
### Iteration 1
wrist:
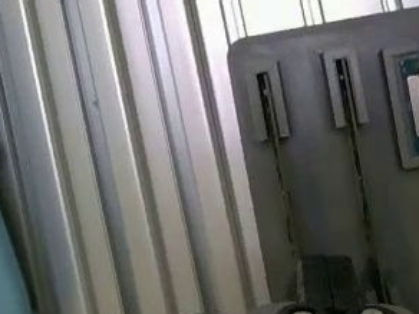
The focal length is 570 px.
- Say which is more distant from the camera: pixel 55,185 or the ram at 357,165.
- pixel 55,185

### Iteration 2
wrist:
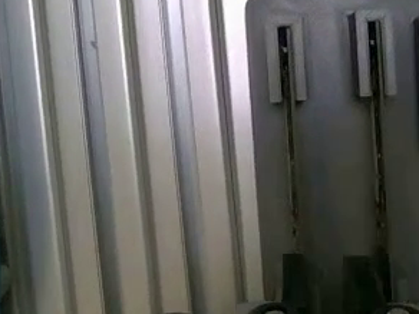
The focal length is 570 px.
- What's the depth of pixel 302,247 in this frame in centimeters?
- about 25cm
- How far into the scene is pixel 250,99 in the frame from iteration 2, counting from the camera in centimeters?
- about 25cm
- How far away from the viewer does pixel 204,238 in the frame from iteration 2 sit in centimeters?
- about 27cm
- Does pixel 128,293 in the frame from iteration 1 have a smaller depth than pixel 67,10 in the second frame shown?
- nope
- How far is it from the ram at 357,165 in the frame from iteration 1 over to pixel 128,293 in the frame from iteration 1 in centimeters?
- about 13cm
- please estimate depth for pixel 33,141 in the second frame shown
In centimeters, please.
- about 27cm
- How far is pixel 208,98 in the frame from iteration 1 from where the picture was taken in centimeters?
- about 29cm
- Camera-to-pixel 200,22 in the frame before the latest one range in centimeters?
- about 28cm
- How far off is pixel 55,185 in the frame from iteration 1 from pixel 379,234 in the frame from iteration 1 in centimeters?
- about 16cm
